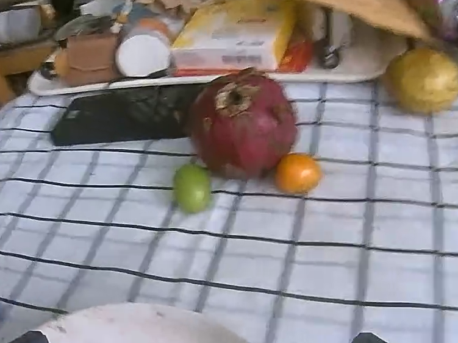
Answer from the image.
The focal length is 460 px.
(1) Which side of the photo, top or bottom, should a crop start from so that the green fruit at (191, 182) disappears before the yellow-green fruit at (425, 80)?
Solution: Bottom
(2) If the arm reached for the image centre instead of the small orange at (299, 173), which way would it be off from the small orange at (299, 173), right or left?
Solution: Left
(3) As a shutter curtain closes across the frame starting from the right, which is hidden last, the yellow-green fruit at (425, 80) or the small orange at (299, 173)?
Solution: The small orange
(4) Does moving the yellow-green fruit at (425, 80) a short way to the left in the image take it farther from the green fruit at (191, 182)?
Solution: No
